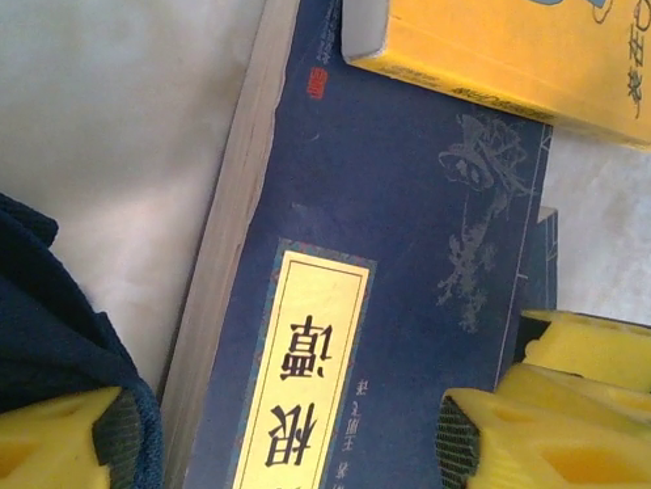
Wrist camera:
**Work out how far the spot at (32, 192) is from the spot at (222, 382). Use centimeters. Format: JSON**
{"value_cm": 5.8}

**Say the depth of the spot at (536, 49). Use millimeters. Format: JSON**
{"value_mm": 157}

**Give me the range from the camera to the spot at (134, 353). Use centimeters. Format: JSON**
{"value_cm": 12.3}

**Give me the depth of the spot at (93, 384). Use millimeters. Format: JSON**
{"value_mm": 84}

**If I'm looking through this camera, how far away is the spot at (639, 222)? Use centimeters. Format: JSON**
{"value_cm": 30.8}

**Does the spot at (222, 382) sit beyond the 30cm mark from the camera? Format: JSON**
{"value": false}

